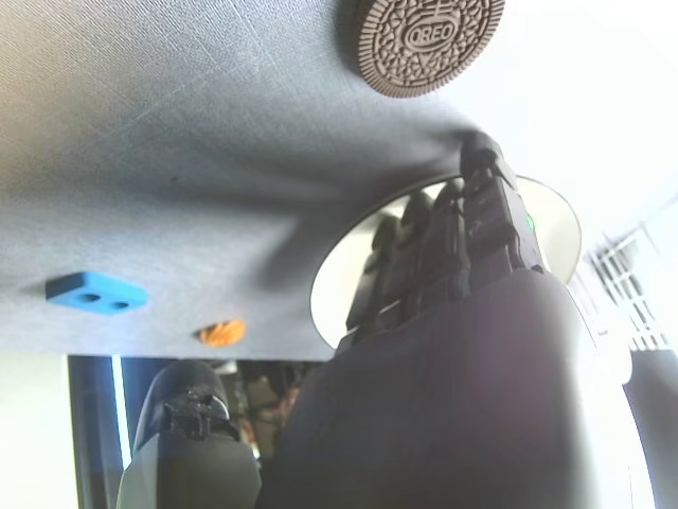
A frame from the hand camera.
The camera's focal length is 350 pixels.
From where the picture was taken, the spot at column 79, row 211 is about 0.13 meters away.
The spot at column 302, row 44 has a depth from the camera of 0.10 meters.
Going straight from the spot at column 34, row 124 to the spot at column 302, row 44 covers 0.07 meters.
The z-distance from the camera to the spot at column 214, row 196 is 0.15 meters.
Comparing the spot at column 34, row 124 and the spot at column 359, row 102, the smaller distance from the camera belongs to the spot at column 34, row 124.
Measured in 3D, the distance from the spot at column 359, row 102 to the spot at column 214, row 196 is 0.07 meters.
